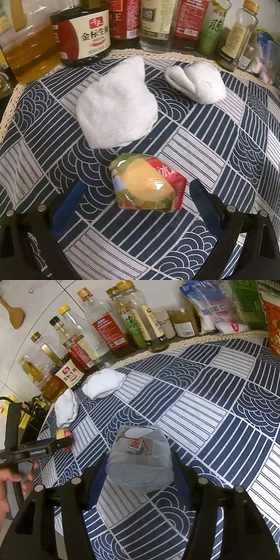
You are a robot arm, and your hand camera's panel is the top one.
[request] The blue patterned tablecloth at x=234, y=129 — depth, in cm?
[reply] Roughly 15.9 centimetres from the viewpoint.
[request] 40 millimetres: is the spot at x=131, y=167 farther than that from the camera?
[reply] yes
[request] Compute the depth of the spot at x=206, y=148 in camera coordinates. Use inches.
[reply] The camera is 5.7 inches from the spot at x=206, y=148.
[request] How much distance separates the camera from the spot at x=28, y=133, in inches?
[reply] 5.3 inches.
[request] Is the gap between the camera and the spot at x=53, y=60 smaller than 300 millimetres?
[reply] yes
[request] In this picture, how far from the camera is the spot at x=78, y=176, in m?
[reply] I'd estimate 0.121 metres.
